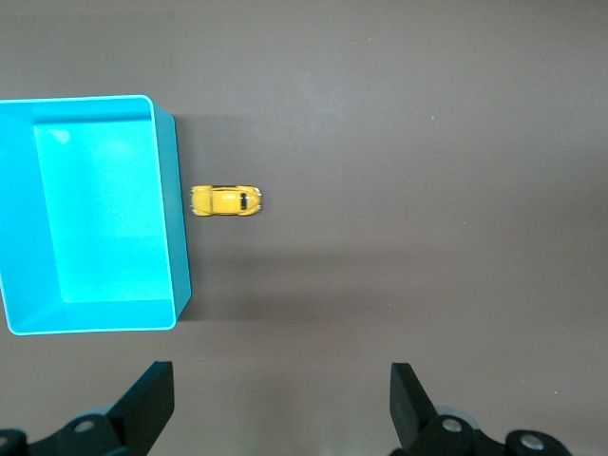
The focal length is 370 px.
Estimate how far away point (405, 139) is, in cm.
57.4
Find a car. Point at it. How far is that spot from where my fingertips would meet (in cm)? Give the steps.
Where the fingertips would meet: pixel (283, 371), depth ≈ 16.4 cm
Car: pixel (226, 201), depth ≈ 55.8 cm
Forward = object depth - fingertip depth = 55.8 - 16.4 = 39.4 cm
Right of the fingertips ≈ -11.1 cm
Down from the fingertips ≈ -10.8 cm
Total distance = √(forward² + right² + down²) = √(39.4² + (-11.1)² + (-10.8)²) = 42.3 cm
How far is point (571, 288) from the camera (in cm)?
61.8
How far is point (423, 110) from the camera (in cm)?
56.6
